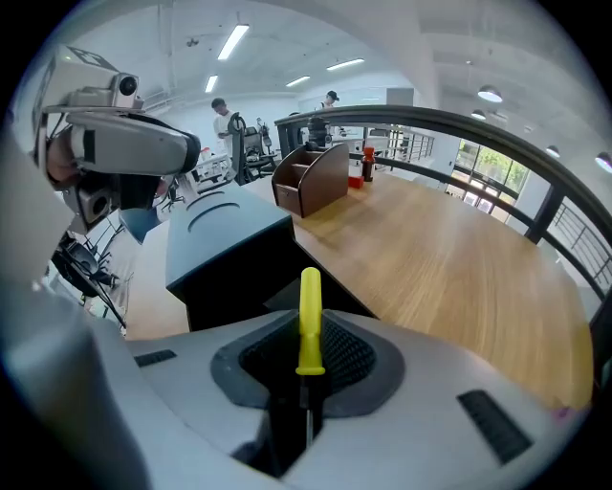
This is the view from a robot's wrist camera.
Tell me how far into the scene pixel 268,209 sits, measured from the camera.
about 185 mm
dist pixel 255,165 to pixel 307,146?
about 2712 mm
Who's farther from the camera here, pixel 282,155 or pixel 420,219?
pixel 282,155
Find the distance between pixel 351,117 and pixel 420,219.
about 612 mm
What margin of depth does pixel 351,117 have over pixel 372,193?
about 188 mm
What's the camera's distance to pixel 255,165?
about 2505 mm
